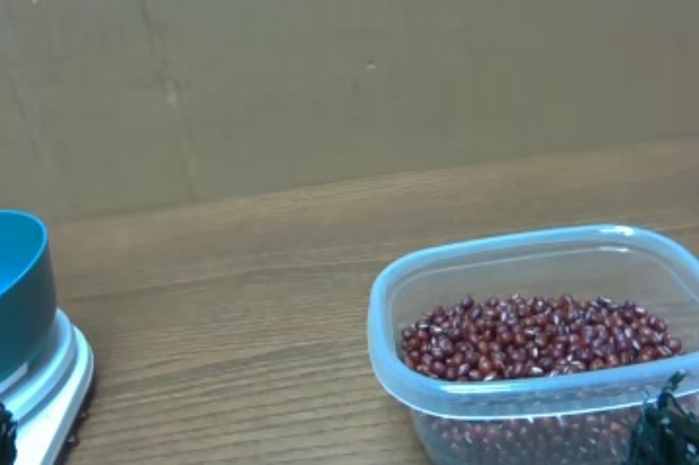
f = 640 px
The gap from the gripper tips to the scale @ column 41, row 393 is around 0.309 m.
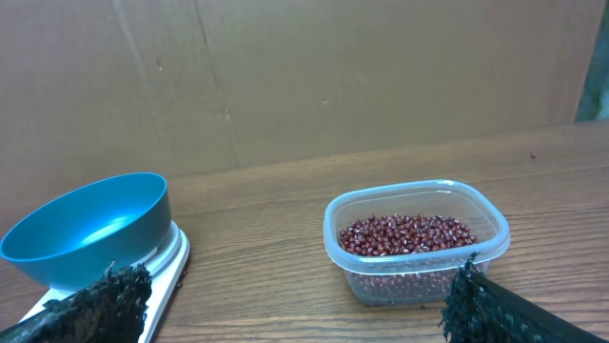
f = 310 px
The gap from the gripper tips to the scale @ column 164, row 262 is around 0.309 m.
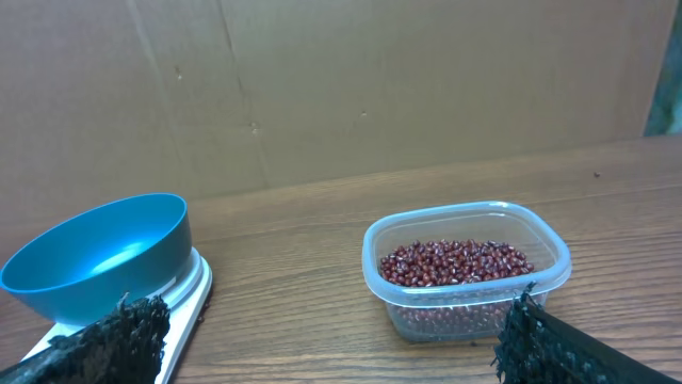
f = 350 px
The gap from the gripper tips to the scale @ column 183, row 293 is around 0.309 m.
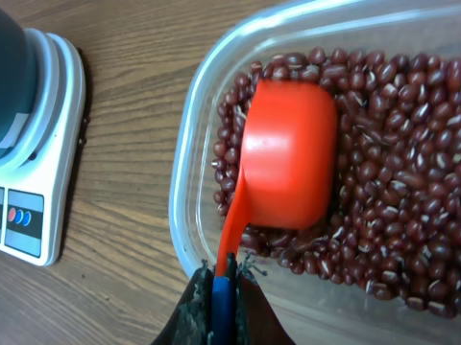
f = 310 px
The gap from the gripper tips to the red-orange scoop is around 0.035 m.
